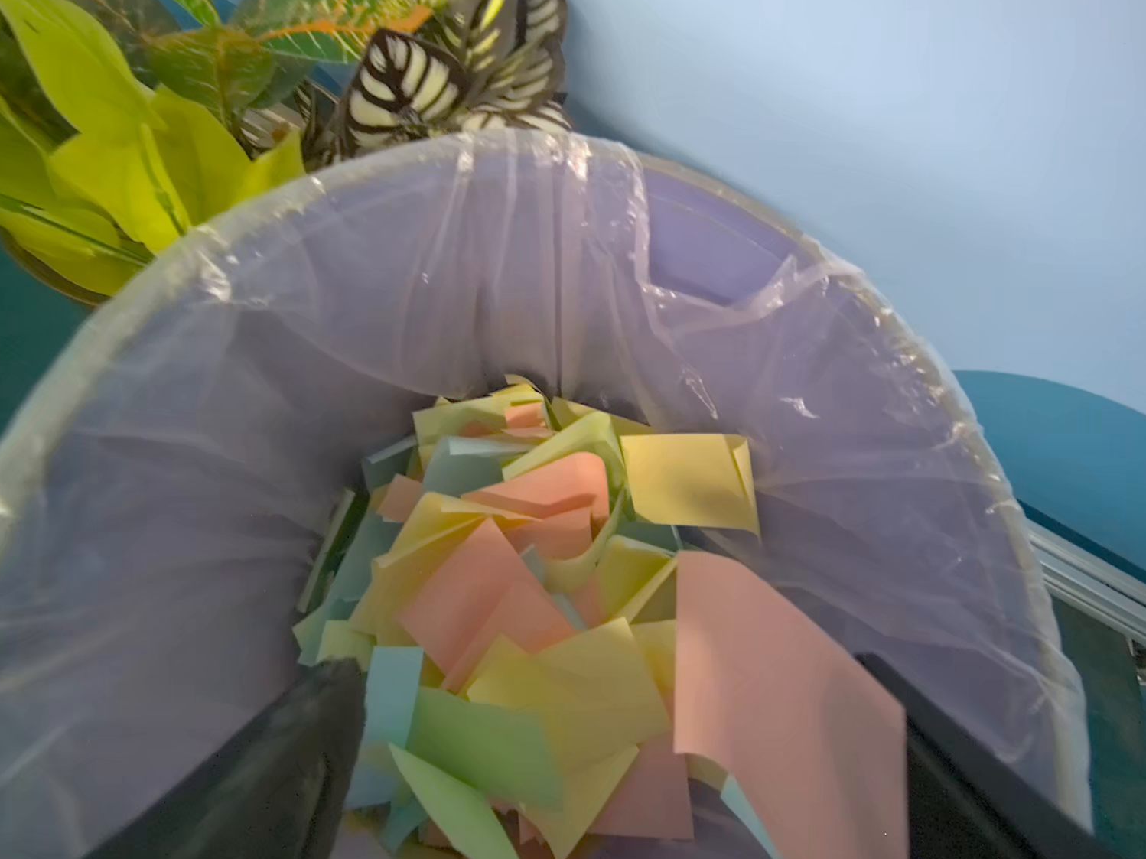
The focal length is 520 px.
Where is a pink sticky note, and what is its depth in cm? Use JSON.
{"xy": [467, 585], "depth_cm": 21.0}
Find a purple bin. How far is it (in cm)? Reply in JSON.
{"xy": [452, 263], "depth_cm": 18.0}
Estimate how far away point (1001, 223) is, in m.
0.276
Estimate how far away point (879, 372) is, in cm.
17.8
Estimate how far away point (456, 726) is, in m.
0.193
